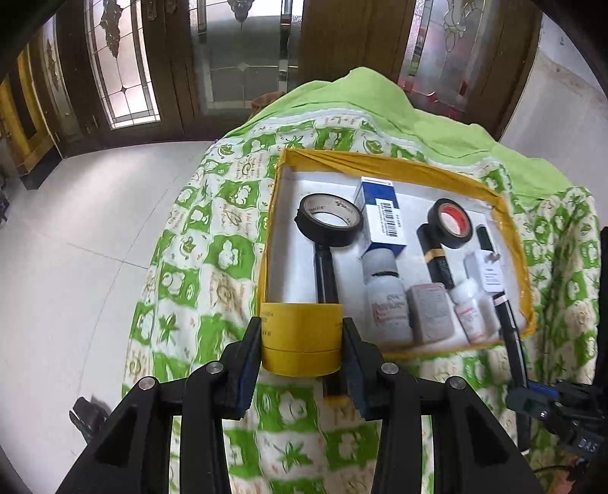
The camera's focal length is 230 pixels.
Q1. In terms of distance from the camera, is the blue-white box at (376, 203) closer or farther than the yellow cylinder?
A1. Farther

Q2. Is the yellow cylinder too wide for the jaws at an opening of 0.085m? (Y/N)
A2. N

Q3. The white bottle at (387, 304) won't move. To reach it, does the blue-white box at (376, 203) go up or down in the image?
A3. Down

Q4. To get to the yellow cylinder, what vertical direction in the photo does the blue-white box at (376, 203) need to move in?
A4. Down

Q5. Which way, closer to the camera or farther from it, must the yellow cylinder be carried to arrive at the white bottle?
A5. Farther

